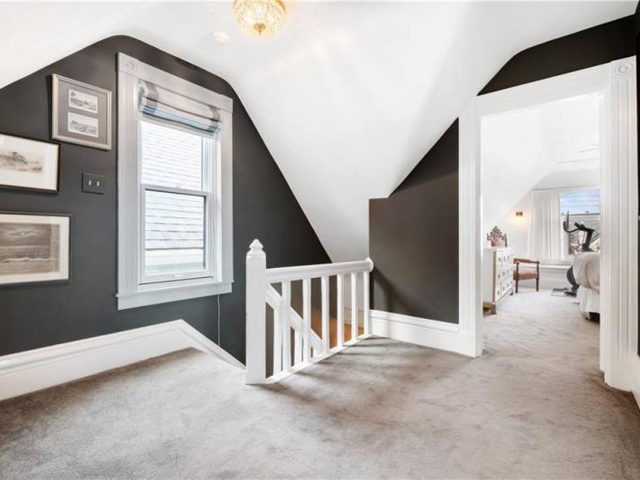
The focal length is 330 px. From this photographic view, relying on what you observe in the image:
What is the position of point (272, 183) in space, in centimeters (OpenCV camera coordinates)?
(-47, -56, 326)

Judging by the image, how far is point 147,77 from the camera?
89.3 inches

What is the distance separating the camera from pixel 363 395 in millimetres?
1840

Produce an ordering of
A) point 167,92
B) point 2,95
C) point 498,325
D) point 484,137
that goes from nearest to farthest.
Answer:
1. point 2,95
2. point 167,92
3. point 498,325
4. point 484,137

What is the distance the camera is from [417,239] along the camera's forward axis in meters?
2.79

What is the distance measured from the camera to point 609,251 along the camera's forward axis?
6.69ft

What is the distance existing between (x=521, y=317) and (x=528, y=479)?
2965mm

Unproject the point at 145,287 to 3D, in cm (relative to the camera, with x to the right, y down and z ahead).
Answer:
(-123, 33, 227)

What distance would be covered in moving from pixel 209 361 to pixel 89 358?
0.72m

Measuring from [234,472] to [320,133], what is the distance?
2378 millimetres

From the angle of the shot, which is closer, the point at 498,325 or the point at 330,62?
the point at 330,62

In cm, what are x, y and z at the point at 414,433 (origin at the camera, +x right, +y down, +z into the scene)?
(41, 85, 148)

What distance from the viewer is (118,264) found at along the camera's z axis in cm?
213

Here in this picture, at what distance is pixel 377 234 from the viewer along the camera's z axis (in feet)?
9.94

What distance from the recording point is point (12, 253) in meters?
1.72

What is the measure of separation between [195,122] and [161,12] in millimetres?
748

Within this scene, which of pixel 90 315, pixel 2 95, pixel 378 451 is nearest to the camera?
pixel 378 451

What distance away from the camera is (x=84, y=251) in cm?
199

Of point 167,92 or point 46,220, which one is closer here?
point 46,220

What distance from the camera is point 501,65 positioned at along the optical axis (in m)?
2.41

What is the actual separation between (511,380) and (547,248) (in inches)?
269

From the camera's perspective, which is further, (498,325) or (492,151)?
(492,151)

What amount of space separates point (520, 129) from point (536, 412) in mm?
3648
